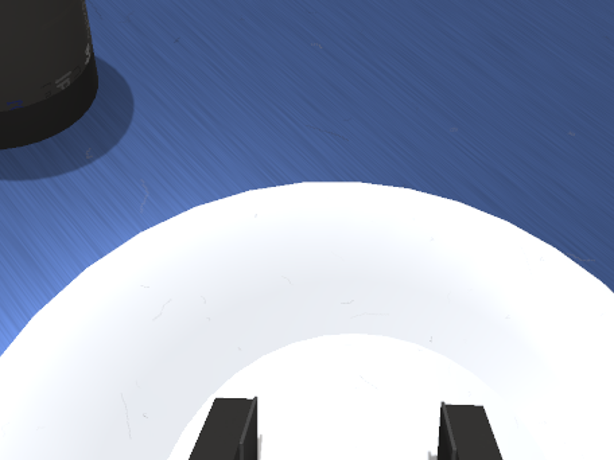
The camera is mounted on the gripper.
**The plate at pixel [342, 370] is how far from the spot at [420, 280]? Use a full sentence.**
The distance from the spot at [420, 280] to the plate at pixel [342, 370] is 1.3 inches.

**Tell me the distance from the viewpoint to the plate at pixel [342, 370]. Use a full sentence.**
The plate at pixel [342, 370] has a depth from the camera of 6.2 inches.

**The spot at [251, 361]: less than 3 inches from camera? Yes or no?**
No.

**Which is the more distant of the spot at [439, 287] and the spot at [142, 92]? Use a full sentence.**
Of the spot at [439, 287] and the spot at [142, 92], the more distant from the viewpoint is the spot at [142, 92].

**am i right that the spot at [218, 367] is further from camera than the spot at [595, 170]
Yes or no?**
No.

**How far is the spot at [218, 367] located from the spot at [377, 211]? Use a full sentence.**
As the crow flies, the spot at [218, 367] to the spot at [377, 211] is 2.3 inches.

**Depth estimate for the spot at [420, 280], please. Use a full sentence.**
From the lens, the spot at [420, 280] is about 6.6 inches away.

